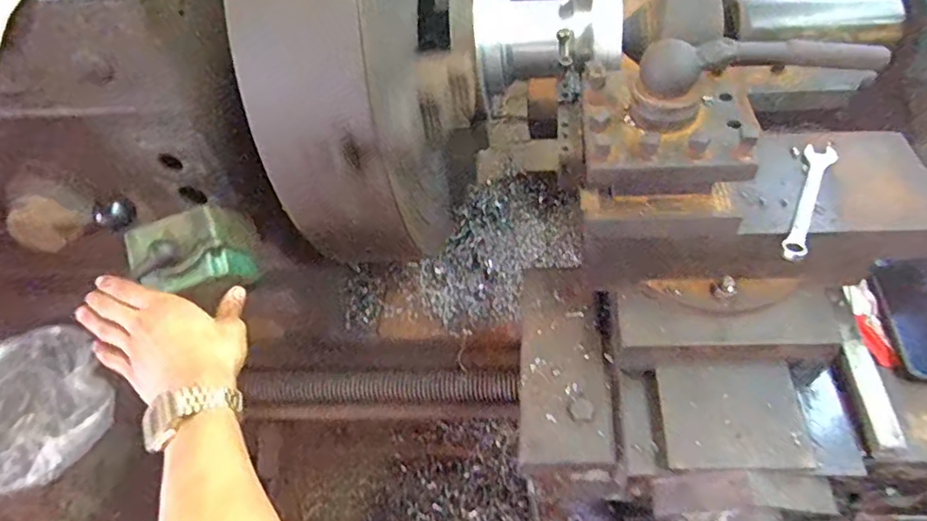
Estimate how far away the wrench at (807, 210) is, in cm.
54.3
